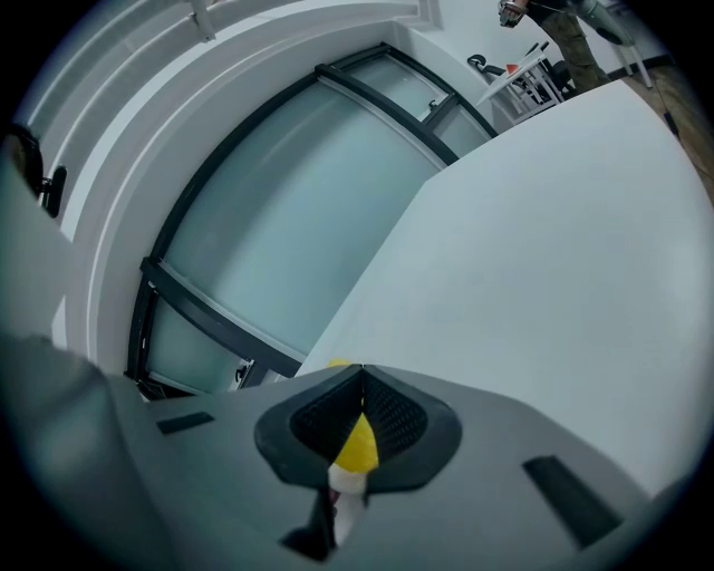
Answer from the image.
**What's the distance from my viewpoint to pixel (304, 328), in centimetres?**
Roughly 84.7 centimetres from the viewpoint.

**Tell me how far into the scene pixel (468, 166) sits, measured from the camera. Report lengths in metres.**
I'd estimate 0.296 metres.

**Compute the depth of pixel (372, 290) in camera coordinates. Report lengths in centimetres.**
The camera is 37.4 centimetres from pixel (372, 290).

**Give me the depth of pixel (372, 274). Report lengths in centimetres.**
About 43.9 centimetres.

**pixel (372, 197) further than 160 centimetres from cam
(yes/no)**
No.

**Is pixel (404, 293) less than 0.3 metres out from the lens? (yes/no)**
Yes.

